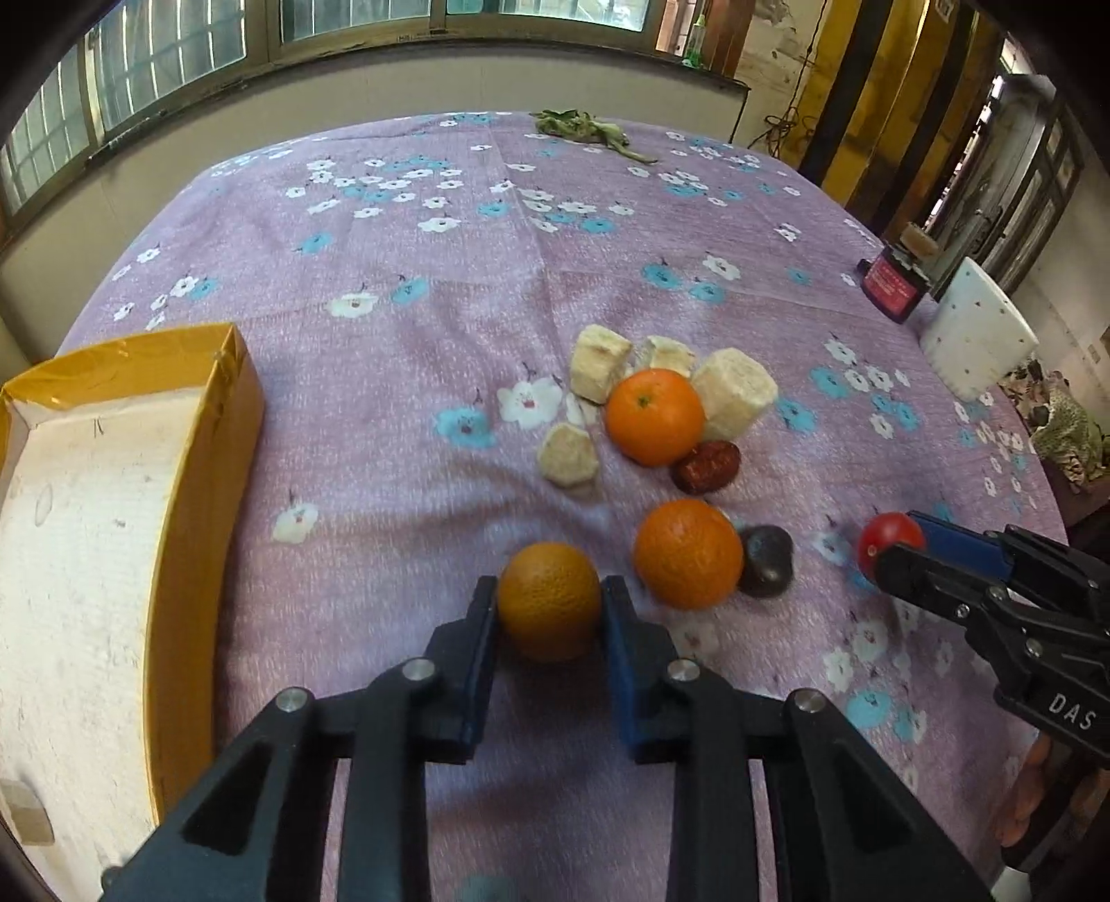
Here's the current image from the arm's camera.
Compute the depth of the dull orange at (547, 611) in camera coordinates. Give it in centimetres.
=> 9.8 cm
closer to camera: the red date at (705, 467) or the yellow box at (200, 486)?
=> The yellow box
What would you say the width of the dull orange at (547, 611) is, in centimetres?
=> 2.5 cm
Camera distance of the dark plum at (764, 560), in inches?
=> 5.0 in
